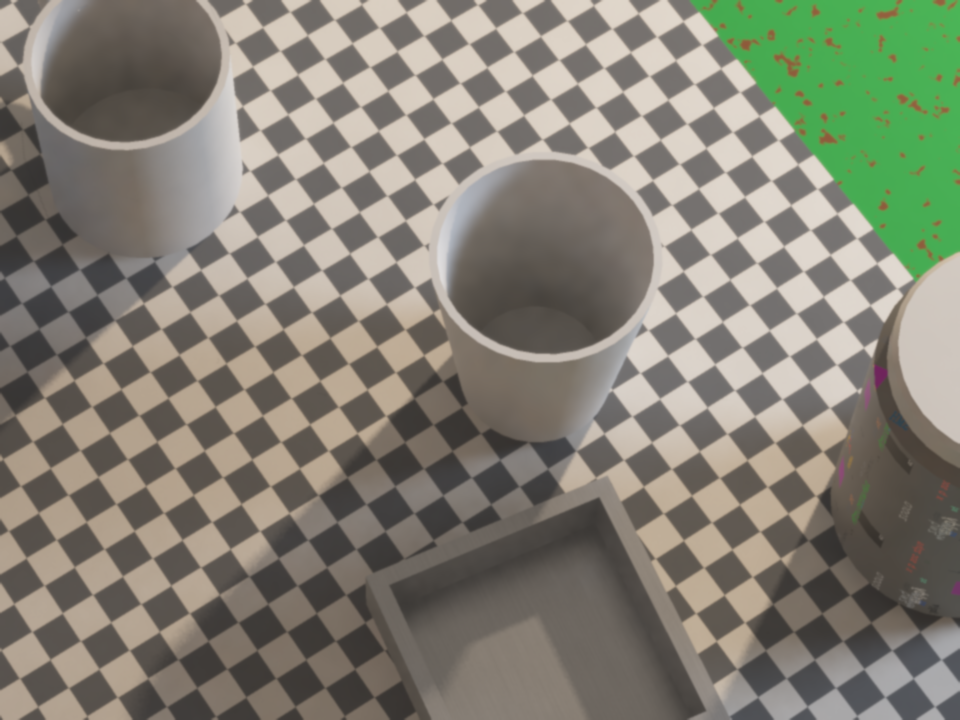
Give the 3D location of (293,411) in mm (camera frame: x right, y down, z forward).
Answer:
(-71, 20, 1189)

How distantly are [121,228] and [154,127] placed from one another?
59 mm

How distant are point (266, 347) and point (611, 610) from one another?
169mm

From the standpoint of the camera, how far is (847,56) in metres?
1.26

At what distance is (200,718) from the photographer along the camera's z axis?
44.84 inches

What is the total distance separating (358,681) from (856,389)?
223 mm

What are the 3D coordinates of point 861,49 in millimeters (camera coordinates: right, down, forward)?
(154, -125, 1259)

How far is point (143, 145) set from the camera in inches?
44.58

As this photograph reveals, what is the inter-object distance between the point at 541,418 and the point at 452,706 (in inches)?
4.36

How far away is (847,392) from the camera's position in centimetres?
119.7

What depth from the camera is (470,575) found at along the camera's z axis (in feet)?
3.80

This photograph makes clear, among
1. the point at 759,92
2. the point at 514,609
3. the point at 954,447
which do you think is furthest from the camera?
the point at 759,92

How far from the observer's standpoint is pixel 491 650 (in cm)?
114.8

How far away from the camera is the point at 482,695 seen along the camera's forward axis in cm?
114.1

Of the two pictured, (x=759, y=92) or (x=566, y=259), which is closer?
(x=566, y=259)

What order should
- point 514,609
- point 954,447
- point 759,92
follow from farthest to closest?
point 759,92
point 514,609
point 954,447

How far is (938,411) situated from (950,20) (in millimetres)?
280

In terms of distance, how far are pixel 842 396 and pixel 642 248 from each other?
0.12 m

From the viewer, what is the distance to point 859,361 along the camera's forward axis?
1.20m

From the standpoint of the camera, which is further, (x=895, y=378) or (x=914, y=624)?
(x=914, y=624)

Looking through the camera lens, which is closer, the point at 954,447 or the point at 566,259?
the point at 954,447

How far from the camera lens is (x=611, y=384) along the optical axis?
116.4 centimetres

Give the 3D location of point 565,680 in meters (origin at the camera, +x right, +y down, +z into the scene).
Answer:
(0.031, 0.117, 1.144)
